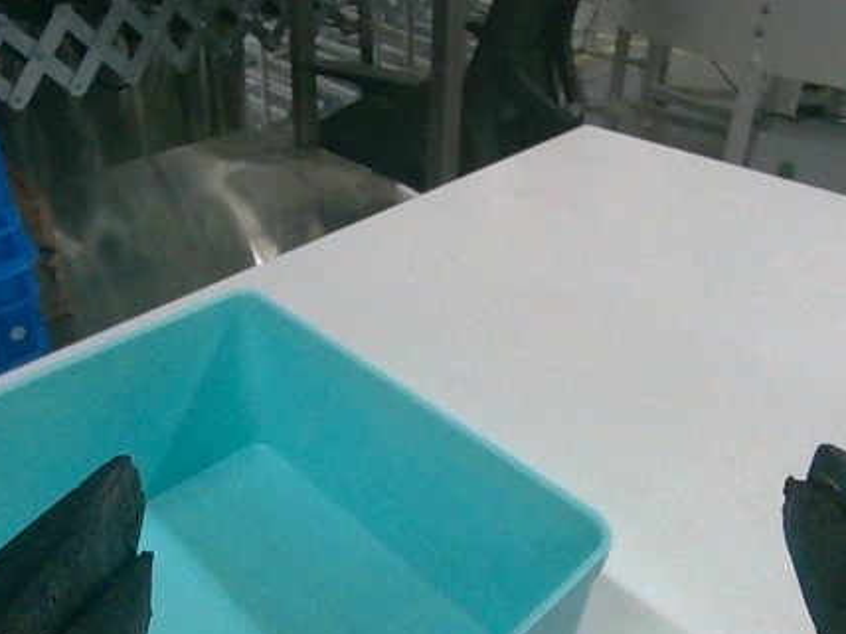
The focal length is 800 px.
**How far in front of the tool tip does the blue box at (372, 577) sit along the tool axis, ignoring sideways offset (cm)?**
18.4 cm

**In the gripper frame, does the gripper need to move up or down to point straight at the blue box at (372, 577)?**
down

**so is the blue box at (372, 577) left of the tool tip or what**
yes

